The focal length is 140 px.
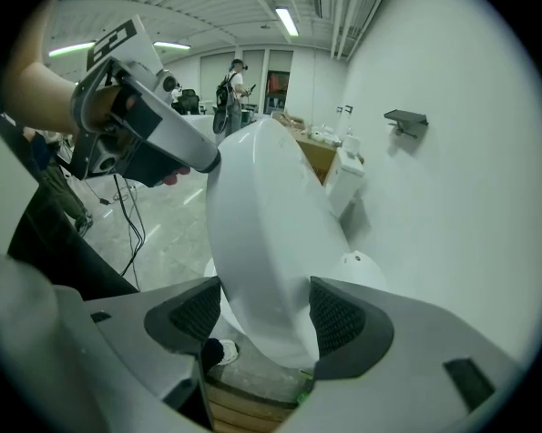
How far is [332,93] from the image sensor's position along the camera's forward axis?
2.77 metres

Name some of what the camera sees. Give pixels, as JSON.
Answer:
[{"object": "lid", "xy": [266, 236]}, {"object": "person", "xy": [237, 83]}]

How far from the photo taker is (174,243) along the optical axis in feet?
2.99

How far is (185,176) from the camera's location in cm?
156.5

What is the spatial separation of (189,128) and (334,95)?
4.57 meters

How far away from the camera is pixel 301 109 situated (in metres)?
3.35

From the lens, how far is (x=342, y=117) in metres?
2.15

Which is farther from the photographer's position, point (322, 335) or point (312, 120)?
point (312, 120)

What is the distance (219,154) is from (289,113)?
466.1 cm

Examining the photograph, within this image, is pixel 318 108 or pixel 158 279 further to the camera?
pixel 318 108

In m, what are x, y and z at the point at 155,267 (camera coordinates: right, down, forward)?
(-0.793, 0.364, 0.744)

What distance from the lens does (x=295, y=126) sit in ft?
9.74

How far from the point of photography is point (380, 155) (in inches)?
28.13

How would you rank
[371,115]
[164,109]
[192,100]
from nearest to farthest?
[164,109] → [371,115] → [192,100]

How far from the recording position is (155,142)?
0.07 meters

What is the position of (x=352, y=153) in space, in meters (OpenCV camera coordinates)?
(0.484, -0.367, 0.699)

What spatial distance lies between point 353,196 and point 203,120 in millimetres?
2673

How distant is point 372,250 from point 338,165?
470mm
